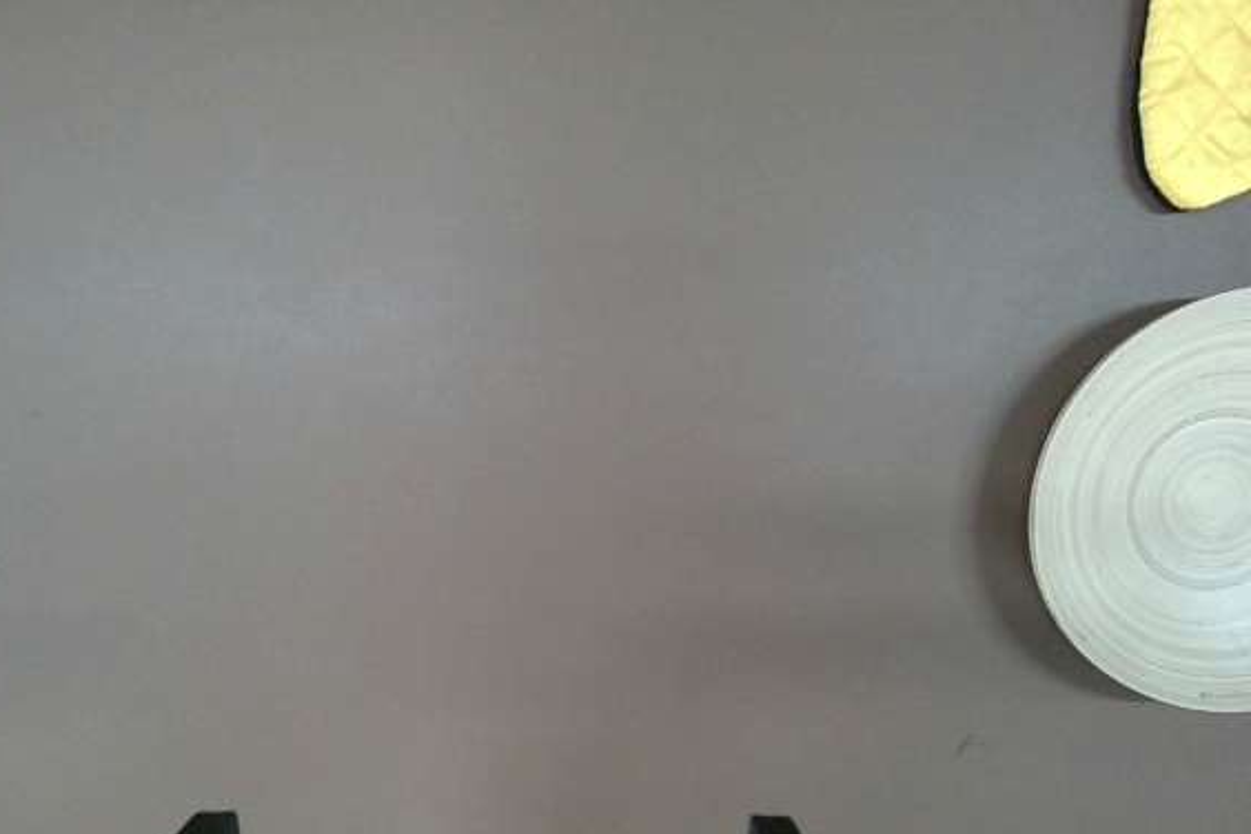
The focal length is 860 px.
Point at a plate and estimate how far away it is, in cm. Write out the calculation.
Location: (1141, 509)
Endpoints: (1140, 333), (1140, 690)
Size in the image = 690 - 333 = 357 px
Actual size ≈ 25.9 cm
Distance from the camera = focal length × actual size / size in the image = 860 × 25.9 / 357 = 62.4 cm
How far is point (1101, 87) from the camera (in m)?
0.59
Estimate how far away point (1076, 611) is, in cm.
61.7
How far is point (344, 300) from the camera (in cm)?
62.0
